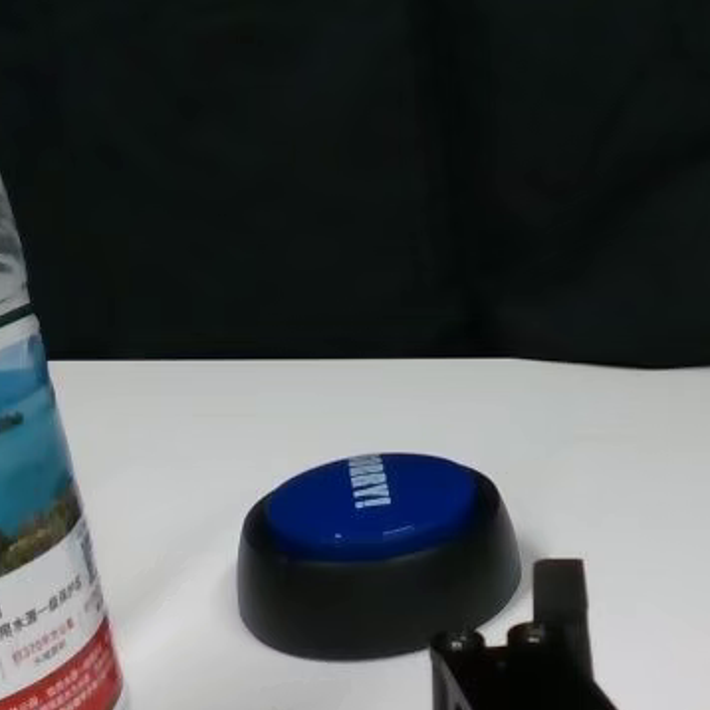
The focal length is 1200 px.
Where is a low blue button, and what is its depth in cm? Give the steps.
Pixel: (383, 506)
Edges: (264, 507), (473, 507)
Apparent span = 473 − 264 = 209 px
Real span ≈ 6.4 cm
Depth = focal length × real span / apparent span = 1200 × 6.4 / 209 = 36.7 cm
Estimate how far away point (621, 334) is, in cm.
57.2
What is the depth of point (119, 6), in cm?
55.5
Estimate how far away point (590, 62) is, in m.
0.530
